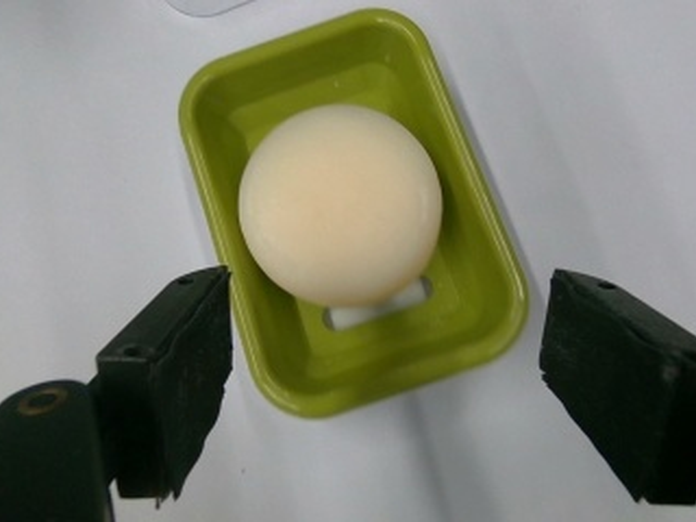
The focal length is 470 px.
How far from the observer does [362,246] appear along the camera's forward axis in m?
0.143

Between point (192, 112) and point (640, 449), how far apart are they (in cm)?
16.1

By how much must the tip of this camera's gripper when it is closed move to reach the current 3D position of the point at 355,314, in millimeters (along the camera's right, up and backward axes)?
(-4, -14, -67)

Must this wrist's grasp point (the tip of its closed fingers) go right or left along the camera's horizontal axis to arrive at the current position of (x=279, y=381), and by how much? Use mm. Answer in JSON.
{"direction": "left", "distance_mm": 29}

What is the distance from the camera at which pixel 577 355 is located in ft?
0.289

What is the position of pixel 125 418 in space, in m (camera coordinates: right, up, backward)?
(-0.031, -0.022, -0.065)

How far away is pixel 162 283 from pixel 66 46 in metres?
0.126

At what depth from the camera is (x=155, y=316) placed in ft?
0.248

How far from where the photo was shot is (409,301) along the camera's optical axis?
0.586 ft

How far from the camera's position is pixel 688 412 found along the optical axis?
0.066 meters

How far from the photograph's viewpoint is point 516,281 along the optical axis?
151mm

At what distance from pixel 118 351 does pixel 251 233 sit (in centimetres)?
8.8

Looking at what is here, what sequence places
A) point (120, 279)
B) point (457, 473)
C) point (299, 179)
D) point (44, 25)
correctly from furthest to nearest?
1. point (44, 25)
2. point (120, 279)
3. point (457, 473)
4. point (299, 179)

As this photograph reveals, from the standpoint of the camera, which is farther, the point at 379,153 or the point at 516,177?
the point at 516,177

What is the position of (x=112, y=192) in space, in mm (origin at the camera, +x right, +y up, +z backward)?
(-104, 30, -205)

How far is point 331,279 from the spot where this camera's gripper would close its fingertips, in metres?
0.035

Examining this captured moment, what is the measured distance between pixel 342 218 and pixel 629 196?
12.5cm

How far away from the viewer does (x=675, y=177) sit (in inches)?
7.51

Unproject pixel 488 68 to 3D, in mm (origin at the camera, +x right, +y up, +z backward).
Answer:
(60, 83, -204)

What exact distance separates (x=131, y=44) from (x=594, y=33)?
0.681 feet

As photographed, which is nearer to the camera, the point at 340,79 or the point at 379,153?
the point at 379,153

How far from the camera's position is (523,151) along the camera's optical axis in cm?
19.7

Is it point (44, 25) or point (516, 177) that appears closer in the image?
point (516, 177)

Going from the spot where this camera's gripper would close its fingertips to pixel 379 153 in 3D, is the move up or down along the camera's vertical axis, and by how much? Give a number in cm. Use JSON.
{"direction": "up", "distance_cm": 4.0}

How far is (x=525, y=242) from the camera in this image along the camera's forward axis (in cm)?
19.0

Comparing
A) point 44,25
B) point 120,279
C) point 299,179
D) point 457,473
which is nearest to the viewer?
point 299,179

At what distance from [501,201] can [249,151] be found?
10.4 centimetres
